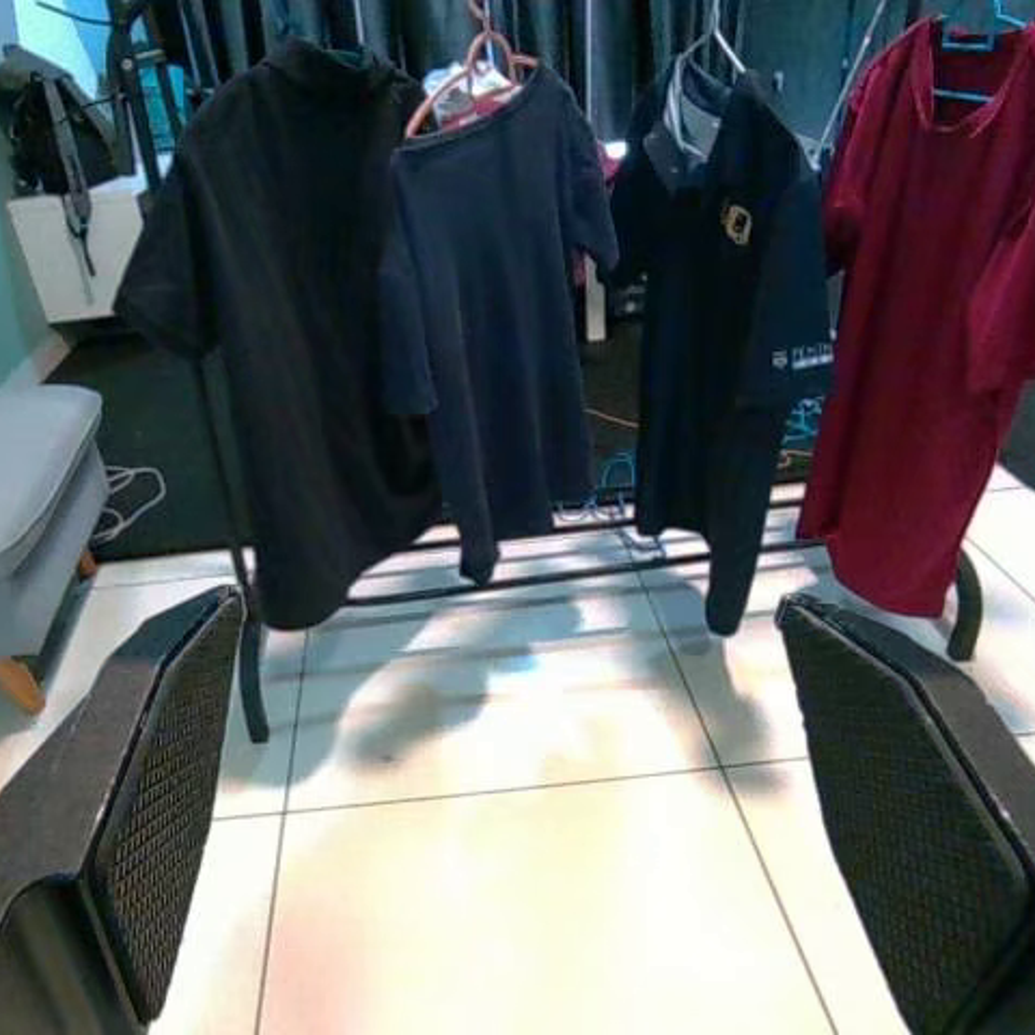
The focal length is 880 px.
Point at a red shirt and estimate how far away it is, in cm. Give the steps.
Location: (958, 221)
Opposite edges: (924, 613), (975, 52)
Apparent span = sqrt((975 - 924)^2 + (613 - 52)^2) = 563 px
Actual span ≈ 59.8 cm
Distance from the camera = focal length * actual span / apparent span = 880 * 59.8 / 563 = 93.5 cm
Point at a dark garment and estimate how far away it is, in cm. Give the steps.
Location: (499, 195)
Opposite edges: (467, 575), (516, 95)
Apparent span = sqrt((516 - 467)^2 + (575 - 95)^2) = 482 px
Actual span ≈ 49.5 cm
Distance from the camera = focal length * actual span / apparent span = 880 * 49.5 / 482 = 90.4 cm
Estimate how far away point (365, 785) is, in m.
1.014
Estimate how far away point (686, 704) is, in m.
1.077
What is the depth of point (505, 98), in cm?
83.9
